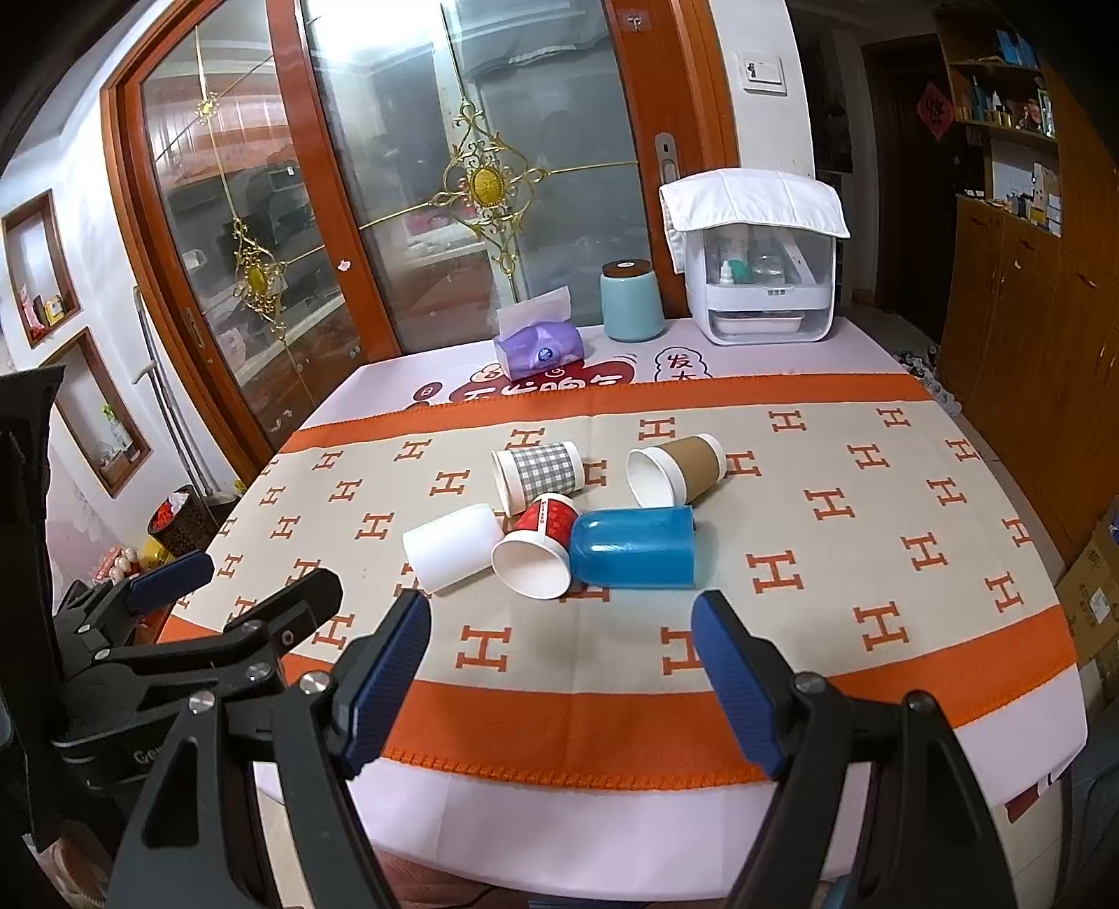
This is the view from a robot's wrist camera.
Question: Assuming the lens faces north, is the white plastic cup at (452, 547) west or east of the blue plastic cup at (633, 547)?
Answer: west

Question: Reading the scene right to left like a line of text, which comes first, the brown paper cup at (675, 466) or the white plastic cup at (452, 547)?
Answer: the brown paper cup

